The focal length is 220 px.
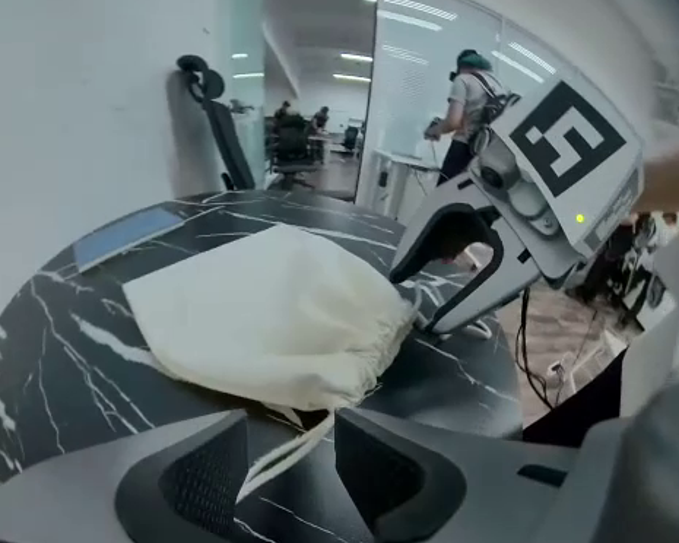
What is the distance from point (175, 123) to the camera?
2.072 feet

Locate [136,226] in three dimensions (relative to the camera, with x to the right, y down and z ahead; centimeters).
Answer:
(-39.5, -10.5, 32.3)

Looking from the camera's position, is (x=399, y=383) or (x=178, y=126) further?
(x=178, y=126)

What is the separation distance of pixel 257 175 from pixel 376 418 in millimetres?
1790

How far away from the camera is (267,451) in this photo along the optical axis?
11.2 centimetres

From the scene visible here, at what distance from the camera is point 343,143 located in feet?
14.425

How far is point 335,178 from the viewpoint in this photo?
4.027m

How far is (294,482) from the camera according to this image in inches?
3.94

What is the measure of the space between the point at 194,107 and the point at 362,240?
3.329ft

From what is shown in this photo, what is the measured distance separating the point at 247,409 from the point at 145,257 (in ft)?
0.975

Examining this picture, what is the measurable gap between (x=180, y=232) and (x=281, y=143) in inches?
131.07

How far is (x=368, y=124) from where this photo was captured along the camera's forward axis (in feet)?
6.037

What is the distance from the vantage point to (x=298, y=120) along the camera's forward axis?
2.959 meters

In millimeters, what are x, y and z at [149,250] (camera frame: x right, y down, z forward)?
(-306, -45, 278)

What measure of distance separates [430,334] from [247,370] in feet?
0.634

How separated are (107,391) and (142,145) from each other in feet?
2.489

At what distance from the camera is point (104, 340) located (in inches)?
5.39

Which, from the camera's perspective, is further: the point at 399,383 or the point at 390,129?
the point at 390,129

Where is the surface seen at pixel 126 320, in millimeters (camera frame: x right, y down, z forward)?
(-230, 48, 165)

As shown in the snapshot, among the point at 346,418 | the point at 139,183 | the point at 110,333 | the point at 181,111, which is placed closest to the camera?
the point at 346,418

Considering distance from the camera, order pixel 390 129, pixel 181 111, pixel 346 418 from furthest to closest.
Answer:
pixel 390 129 → pixel 181 111 → pixel 346 418

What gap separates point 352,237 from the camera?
0.399 m

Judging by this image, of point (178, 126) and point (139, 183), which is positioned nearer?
point (139, 183)
